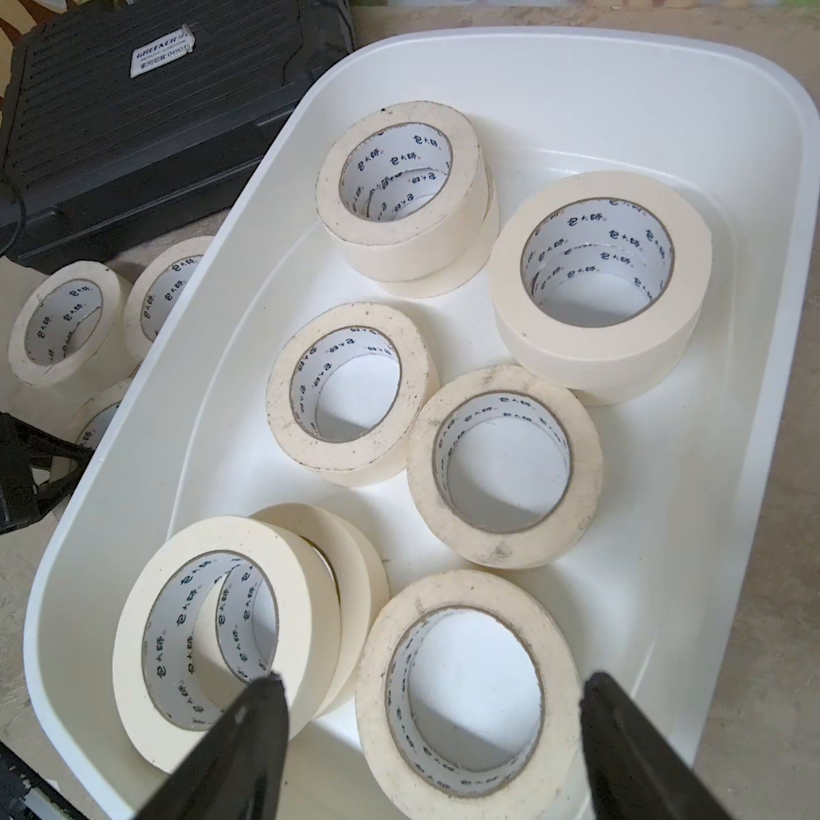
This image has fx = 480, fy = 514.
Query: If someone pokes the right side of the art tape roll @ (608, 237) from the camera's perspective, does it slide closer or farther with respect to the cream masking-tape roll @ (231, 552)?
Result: Closer.
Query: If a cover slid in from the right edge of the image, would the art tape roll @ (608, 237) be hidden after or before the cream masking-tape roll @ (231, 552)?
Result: Before.
